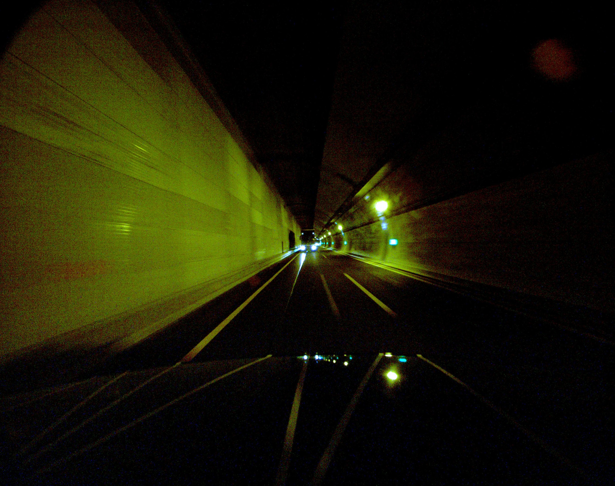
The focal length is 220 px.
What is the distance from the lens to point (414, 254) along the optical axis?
1161 cm

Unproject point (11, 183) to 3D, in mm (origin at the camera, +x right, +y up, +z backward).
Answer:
(-3788, 793, -2752)

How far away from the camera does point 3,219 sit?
8.74 feet

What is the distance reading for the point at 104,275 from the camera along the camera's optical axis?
12.8 ft

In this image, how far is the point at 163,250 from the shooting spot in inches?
217

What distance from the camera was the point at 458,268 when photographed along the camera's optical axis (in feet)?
26.3

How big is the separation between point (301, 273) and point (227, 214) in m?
4.82

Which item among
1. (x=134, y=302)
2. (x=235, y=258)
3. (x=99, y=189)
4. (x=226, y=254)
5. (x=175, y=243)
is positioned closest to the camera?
(x=99, y=189)

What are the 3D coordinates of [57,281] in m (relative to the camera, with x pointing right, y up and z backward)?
(-3.71, -0.54, -3.19)

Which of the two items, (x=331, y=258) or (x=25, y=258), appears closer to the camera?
(x=25, y=258)

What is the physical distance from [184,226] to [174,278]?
1.61 metres

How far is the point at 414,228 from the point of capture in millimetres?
11542

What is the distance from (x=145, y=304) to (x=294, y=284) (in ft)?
16.4

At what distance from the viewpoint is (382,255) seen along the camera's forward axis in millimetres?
16471

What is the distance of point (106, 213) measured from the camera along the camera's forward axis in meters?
4.02

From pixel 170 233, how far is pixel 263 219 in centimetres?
1235

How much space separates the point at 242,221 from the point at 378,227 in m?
10.7

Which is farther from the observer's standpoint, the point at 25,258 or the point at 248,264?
the point at 248,264

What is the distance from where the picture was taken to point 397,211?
1291 cm

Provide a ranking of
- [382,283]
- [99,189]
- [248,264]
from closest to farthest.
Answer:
[99,189] → [382,283] → [248,264]

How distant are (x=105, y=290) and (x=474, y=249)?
1005cm

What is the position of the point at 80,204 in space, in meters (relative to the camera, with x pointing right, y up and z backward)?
(-3.79, 0.67, -3.58)
